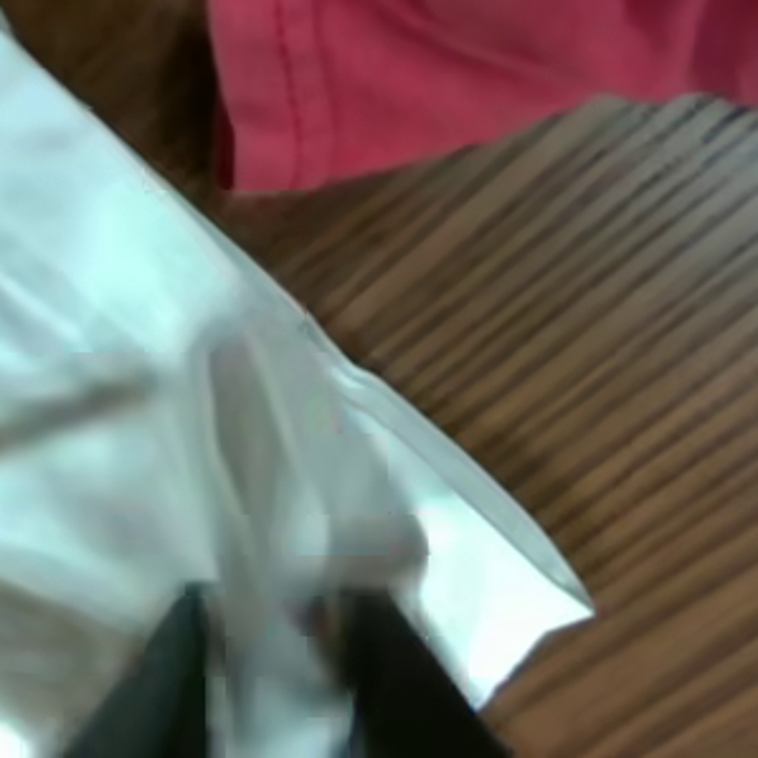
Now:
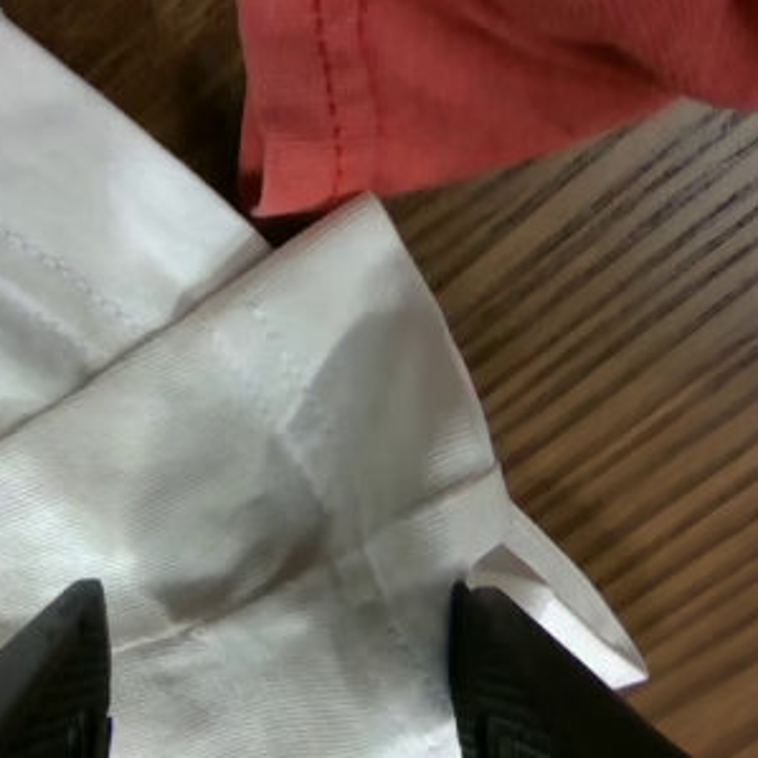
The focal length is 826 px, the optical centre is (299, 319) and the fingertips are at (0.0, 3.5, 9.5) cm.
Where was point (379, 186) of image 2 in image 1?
[336, 171]
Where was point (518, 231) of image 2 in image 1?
[465, 209]
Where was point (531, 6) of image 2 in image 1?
[458, 15]
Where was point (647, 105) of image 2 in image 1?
[565, 98]
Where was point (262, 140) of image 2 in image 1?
[232, 132]
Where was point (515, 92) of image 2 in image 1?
[454, 87]
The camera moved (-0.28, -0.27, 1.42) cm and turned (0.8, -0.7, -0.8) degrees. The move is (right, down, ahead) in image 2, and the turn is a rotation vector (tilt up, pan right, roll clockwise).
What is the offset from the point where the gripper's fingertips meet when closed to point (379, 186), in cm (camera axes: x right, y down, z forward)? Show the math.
Match in image 1: (336, 171)
Lens distortion: small
Without the rotation = (336, 171) rotated by (-0.8, 0.7, 0.8) degrees = (348, 183)
Shift in x = 348 - 379 = -31 px
Pixels from centre = 348 - 299 = 49 px
Depth = (focal length · move right - pixels from centre · move ahead) / shift = (826 · (-0.28) - 49 · 1.42) / (-31) = (-231.28 - 69.58) / (-31) = -300.86 / (-31) = 9.7 cm
Right of the camera = (x - centre x) · depth / focal length = (379 - 299) · 9.7 / 826 = 0.9 cm
Down from the camera = (y - centre y) · depth / focal length = (186 - 319) · 9.7 / 826 = -1.6 cm
From the fingertips = (right, down, depth) - fingertips = (0.9, -1.6, 9.7) - (0.0, 3.5, 9.5) = (0.9, -5.1, 0.2) cm
Between the fingers? no
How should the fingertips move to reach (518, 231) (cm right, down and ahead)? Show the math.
Match in image 1: (465, 209)
Lens distortion: small
Without the rotation = (465, 209) rotated by (-0.8, 0.7, 0.8) degrees = (477, 223)
Shift in x = 477 - 518 = -41 px
Pixels from centre = 477 - 299 = 178 px
Depth = (focal length · move right - pixels from centre · move ahead) / shift = (826 · (-0.28) - 178 · 1.42) / (-41) = (-231.28 - 252.76) / (-41) = -484.04 / (-41) = 11.8 cm
Right of the camera = (x - centre x) · depth / focal length = (518 - 299) · 11.8 / 826 = 3.1 cm
Down from the camera = (y - centre y) · depth / focal length = (231 - 319) · 11.8 / 826 = -1.3 cm
From the fingertips = (right, down, depth) - fingertips = (3.1, -1.3, 11.8) - (0.0, 3.5, 9.5) = (3.1, -4.8, 2.3) cm
Between the fingers? no
